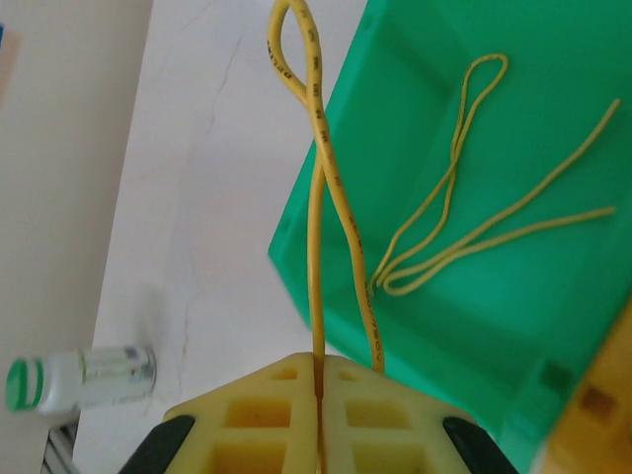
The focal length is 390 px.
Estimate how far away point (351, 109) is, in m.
0.16
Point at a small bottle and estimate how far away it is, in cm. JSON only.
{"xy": [60, 382], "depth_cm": 30.7}
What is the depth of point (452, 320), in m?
0.19
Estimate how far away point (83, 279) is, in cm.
52.7
